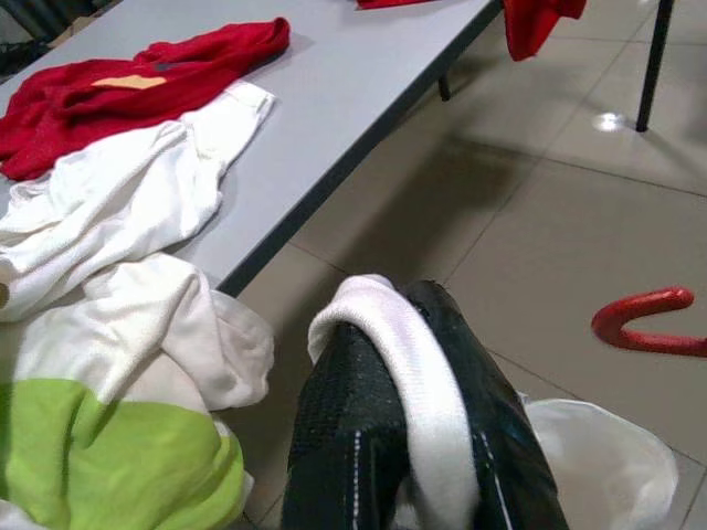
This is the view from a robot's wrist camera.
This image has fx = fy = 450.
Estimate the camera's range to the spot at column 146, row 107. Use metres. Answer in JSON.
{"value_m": 0.39}

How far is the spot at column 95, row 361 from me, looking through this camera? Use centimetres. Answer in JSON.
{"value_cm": 23}

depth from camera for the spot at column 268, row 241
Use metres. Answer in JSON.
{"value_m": 0.29}

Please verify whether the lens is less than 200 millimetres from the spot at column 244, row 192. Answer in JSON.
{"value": false}

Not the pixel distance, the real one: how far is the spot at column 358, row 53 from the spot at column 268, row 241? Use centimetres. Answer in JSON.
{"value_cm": 21}

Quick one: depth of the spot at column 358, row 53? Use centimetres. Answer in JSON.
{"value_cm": 39}

